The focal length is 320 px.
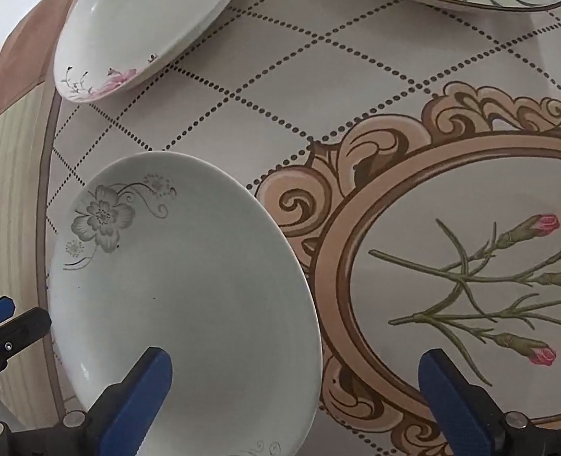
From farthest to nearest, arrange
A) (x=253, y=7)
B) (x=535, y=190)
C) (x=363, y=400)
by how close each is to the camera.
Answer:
(x=253, y=7) > (x=363, y=400) > (x=535, y=190)

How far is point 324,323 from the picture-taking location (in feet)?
0.53

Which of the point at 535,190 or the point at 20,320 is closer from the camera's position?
the point at 535,190

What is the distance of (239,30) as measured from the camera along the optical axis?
0.18 metres

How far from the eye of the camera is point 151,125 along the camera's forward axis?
0.20 metres

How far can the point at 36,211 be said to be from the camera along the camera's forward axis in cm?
26.0

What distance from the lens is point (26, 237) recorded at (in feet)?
0.88

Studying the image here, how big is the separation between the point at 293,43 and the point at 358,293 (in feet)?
0.48

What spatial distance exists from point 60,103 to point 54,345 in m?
0.24

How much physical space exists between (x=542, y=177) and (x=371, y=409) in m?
0.15

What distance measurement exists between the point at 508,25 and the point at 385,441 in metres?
0.25

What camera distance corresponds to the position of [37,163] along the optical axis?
265 mm

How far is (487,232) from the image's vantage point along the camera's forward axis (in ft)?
0.44

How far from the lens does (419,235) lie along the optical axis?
146mm

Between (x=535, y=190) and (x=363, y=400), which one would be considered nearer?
(x=535, y=190)

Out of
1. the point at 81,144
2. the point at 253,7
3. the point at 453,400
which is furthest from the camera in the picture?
the point at 81,144

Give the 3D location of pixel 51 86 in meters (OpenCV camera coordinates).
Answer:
(-0.254, -0.164, 0.266)

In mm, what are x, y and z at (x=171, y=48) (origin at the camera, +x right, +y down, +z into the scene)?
(-64, -106, 160)

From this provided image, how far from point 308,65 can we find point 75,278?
0.21 meters

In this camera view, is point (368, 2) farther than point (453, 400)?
Yes

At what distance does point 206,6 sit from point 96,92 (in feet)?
0.34

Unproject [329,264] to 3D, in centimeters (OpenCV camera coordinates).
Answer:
(2.5, 1.8, 16.0)

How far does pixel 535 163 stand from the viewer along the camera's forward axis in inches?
4.89
